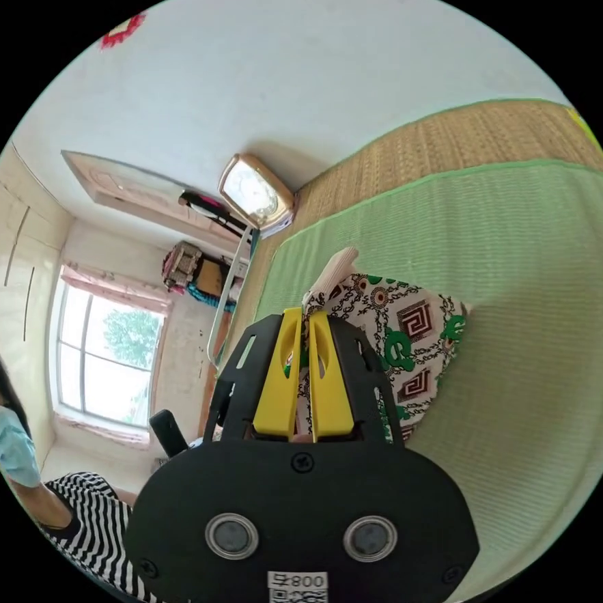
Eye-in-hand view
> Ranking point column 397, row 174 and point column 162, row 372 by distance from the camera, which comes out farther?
Probably point column 162, row 372.
